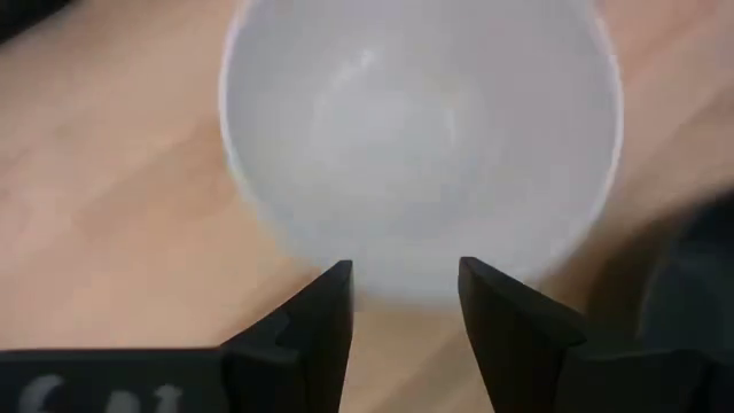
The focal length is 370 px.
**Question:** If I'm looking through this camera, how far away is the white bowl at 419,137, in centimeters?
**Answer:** 22 cm

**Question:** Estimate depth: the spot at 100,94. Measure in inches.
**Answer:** 8 in

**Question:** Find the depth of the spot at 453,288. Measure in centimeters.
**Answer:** 21 cm

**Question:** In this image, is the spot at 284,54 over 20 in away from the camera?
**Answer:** no

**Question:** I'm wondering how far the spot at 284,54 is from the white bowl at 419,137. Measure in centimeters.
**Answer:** 9 cm

